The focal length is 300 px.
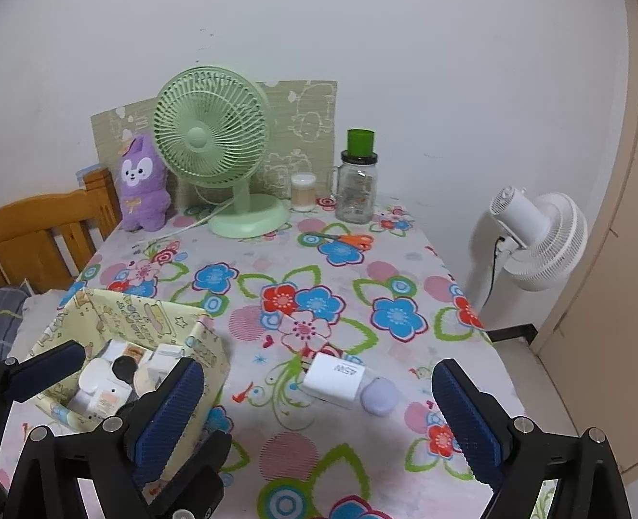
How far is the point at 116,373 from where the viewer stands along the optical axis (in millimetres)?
261

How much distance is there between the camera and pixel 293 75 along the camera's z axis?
0.545 meters

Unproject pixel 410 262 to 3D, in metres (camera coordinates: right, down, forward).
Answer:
(0.158, 0.003, 0.497)

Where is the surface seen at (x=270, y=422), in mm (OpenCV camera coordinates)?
(-49, 165, 266)

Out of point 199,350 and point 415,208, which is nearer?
point 199,350

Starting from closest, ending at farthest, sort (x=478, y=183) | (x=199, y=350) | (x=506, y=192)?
(x=199, y=350) → (x=506, y=192) → (x=478, y=183)

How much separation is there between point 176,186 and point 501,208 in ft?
2.595

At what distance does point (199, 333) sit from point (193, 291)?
199 mm

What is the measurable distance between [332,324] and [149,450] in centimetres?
33.0

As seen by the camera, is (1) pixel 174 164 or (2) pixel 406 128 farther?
(2) pixel 406 128

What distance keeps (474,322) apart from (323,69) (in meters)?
0.565

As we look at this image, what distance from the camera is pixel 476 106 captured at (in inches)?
23.51

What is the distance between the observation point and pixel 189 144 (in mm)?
409

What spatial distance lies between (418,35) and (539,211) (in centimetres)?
52.3

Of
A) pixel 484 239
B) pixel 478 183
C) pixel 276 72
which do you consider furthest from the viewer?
pixel 484 239

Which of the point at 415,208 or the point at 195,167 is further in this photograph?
the point at 415,208

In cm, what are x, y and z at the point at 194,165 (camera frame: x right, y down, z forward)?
(-20.1, -15.5, 43.7)

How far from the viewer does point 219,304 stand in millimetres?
406

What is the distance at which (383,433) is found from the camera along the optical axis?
25.6cm

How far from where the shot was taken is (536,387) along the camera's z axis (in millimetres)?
985

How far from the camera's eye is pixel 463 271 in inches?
35.43

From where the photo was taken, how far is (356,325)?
377mm

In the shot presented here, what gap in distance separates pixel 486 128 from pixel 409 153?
0.233 meters
